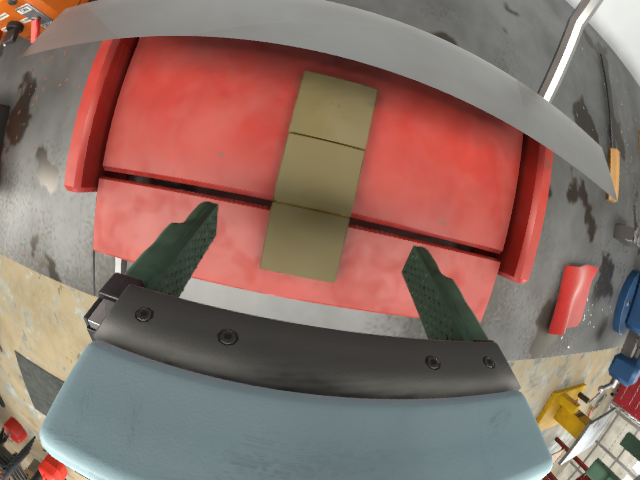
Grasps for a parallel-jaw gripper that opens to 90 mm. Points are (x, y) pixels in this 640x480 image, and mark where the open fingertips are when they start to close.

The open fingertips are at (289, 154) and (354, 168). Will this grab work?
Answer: No

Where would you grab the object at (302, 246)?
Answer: [[266, 164], [370, 187]]

